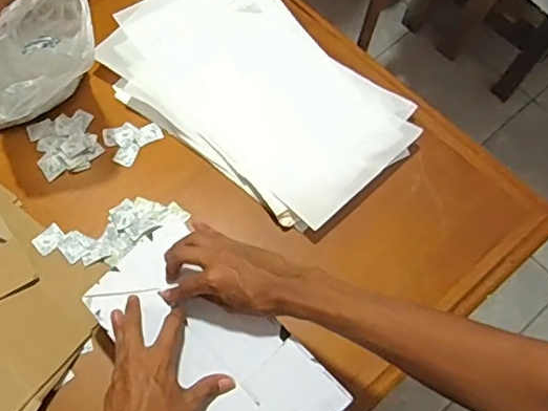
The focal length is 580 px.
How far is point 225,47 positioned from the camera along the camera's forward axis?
912 millimetres

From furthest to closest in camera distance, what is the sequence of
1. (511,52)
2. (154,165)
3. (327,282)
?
(511,52)
(154,165)
(327,282)

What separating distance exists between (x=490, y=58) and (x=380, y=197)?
1126 mm

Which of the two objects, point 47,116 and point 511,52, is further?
point 511,52

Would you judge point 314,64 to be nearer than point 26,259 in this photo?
No

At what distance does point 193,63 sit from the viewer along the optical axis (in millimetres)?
885

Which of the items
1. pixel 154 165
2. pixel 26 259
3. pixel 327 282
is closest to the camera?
pixel 327 282

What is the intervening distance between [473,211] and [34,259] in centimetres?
59.5

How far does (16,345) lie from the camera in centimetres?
67.4

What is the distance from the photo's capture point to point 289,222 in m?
0.799

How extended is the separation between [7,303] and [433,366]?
501 millimetres

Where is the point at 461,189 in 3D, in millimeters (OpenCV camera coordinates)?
(245, -22, 858)

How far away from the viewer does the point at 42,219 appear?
77.0cm

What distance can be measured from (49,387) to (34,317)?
0.090 metres

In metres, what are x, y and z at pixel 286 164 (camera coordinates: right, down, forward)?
(0.010, -0.058, 0.837)

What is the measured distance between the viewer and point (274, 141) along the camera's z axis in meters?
0.855

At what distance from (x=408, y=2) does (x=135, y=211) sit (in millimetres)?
1346

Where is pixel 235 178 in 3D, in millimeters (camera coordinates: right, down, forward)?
(-60, -37, 825)

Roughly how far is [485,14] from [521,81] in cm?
21.7

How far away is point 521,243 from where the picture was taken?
83.2 centimetres

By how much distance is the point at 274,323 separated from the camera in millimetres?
628

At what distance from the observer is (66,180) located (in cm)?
80.4

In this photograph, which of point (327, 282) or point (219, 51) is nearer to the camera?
point (327, 282)
